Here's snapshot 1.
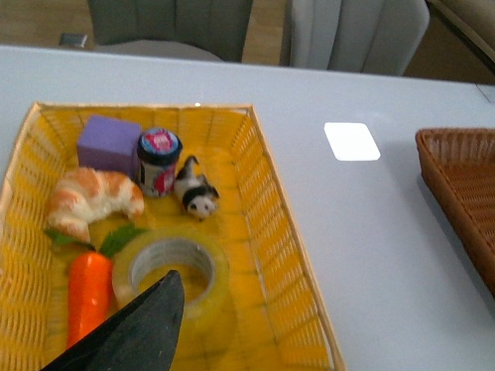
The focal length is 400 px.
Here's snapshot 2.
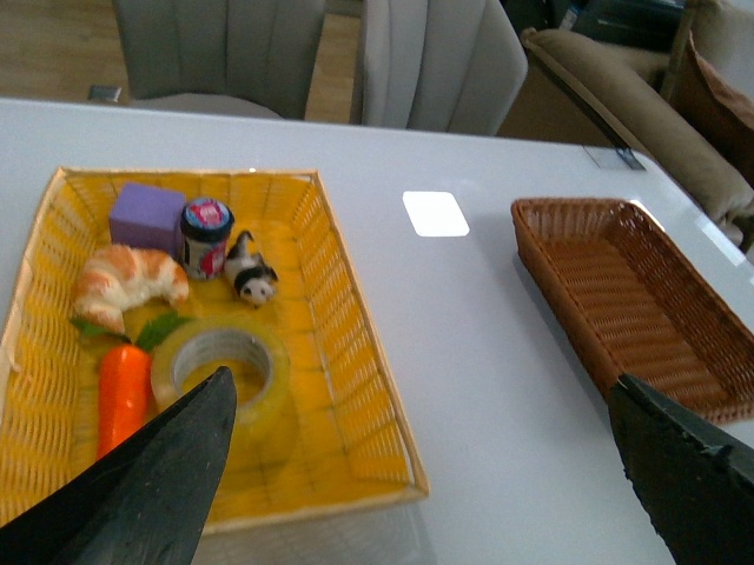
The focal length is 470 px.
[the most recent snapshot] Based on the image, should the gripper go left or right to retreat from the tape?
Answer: right
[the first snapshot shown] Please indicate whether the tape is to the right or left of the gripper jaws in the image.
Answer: left
